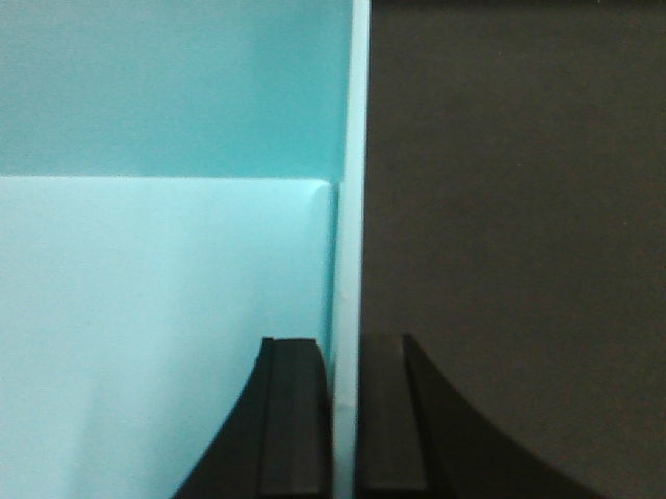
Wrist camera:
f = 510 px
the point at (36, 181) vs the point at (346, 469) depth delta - 147 millimeters
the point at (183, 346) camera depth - 211 millimeters
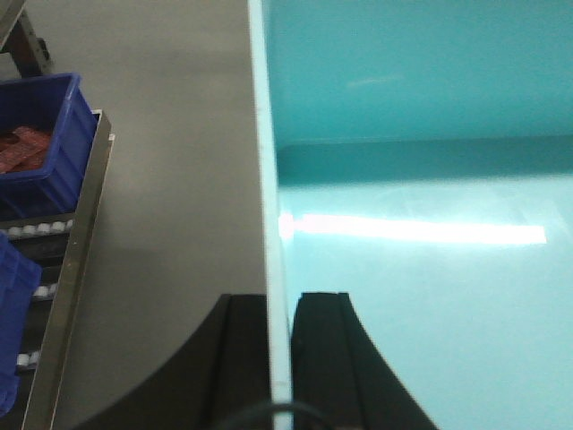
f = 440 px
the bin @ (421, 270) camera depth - 213 millimeters
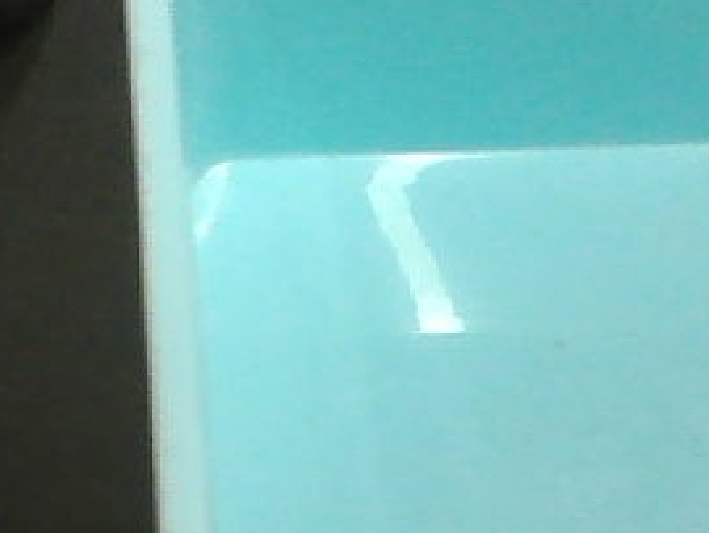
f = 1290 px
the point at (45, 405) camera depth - 502 millimeters
